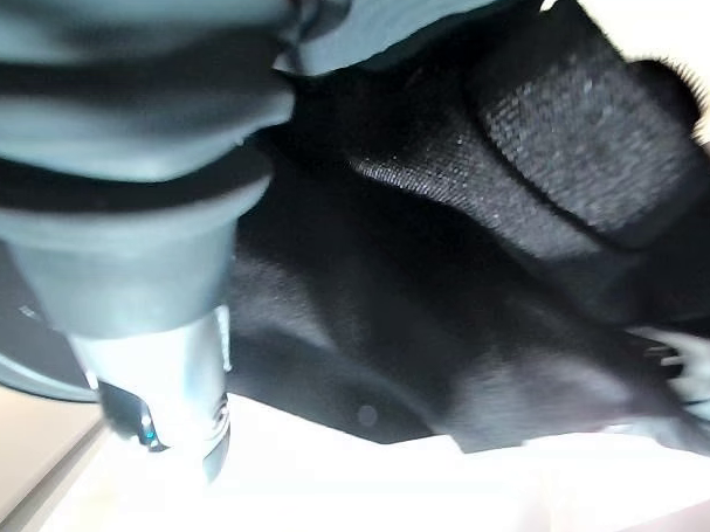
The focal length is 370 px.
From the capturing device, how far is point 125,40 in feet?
0.146

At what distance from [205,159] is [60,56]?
0.069 ft

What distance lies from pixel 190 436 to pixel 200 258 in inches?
2.05

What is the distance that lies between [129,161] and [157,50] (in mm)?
15

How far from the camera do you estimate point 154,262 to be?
0.059m

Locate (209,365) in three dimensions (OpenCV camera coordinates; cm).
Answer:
(-3.2, 2.2, 8.0)

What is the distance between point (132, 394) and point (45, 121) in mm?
57

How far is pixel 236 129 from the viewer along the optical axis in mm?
60

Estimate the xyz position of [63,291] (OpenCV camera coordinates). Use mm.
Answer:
(-48, 4, 59)

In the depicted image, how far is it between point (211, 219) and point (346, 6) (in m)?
0.048

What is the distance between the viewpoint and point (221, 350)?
8.3cm

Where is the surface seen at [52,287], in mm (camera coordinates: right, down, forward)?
(-50, 3, 58)

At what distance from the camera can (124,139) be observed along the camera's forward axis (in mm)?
50

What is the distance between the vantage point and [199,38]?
0.049m

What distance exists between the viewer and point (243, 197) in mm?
63

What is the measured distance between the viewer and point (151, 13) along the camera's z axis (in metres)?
0.044

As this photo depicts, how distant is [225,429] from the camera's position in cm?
9.6

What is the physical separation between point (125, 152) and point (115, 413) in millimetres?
60
